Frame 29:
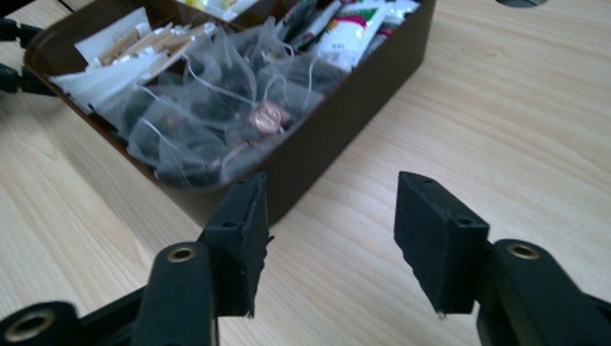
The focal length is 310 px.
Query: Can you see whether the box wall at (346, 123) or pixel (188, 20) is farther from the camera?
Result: pixel (188, 20)
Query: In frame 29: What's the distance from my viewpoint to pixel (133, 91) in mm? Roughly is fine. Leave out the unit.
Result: 206
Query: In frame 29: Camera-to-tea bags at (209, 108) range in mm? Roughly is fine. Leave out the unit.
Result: 190
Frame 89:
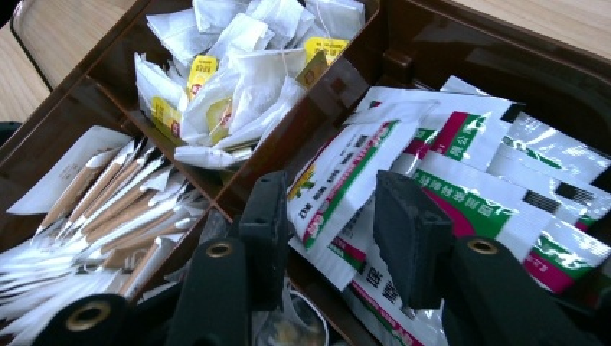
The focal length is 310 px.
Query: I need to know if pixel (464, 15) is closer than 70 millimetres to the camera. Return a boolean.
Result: False
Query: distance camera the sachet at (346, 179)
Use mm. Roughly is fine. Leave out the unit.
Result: 138
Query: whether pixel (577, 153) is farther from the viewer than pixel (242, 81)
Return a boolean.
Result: False
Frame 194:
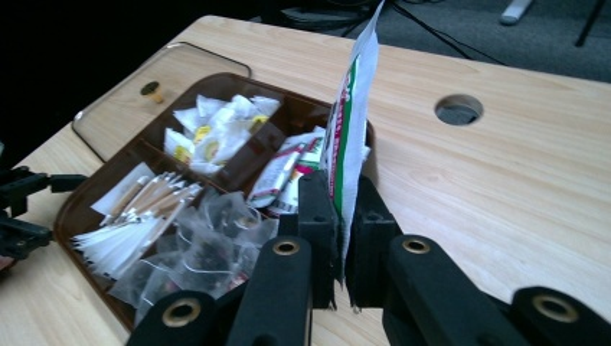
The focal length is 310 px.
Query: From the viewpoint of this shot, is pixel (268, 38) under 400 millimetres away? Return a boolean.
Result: False
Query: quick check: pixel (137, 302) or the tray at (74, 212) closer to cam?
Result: pixel (137, 302)
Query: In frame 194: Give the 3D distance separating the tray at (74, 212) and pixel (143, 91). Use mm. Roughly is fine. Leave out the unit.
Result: 224
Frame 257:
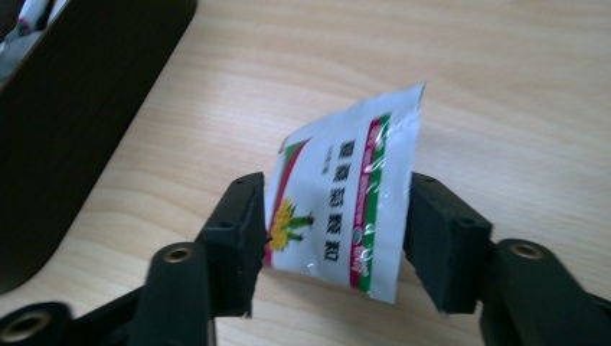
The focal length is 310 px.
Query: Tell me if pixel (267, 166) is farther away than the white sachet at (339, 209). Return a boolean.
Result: True
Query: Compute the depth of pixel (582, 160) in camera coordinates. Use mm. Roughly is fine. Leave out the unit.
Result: 133
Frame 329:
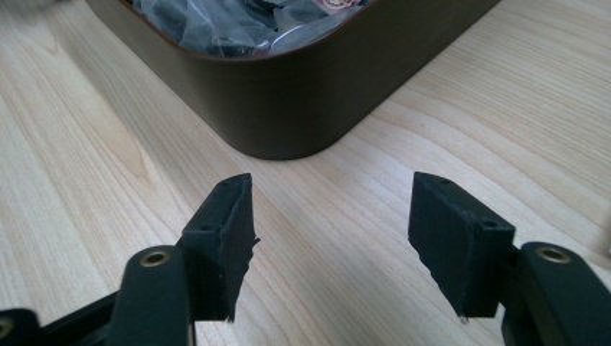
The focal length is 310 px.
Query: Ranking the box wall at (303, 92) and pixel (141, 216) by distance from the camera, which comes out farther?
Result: pixel (141, 216)
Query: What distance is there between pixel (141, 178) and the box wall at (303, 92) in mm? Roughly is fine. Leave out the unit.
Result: 99
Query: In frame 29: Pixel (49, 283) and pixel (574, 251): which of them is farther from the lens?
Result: pixel (49, 283)
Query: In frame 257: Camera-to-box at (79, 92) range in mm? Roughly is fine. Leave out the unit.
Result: 163
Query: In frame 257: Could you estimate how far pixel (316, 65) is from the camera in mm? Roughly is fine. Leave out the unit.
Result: 183
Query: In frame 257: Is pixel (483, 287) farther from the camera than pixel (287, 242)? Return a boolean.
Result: False
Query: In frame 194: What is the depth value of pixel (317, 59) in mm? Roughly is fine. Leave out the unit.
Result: 465
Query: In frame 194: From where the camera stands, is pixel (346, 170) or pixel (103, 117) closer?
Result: pixel (346, 170)
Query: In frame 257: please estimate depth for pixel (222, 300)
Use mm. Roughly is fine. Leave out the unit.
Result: 74
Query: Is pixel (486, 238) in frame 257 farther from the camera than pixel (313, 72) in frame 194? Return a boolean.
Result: False
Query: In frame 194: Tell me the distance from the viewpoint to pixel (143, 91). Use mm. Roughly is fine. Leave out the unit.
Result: 474
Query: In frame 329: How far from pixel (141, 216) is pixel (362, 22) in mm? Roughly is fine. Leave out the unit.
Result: 128
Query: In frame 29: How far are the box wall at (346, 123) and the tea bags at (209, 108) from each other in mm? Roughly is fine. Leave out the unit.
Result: 87
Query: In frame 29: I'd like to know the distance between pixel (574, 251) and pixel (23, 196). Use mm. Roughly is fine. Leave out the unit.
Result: 381
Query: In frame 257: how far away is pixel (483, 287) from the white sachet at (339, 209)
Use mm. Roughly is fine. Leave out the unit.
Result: 49
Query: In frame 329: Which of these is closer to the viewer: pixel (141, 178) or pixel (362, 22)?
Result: pixel (362, 22)
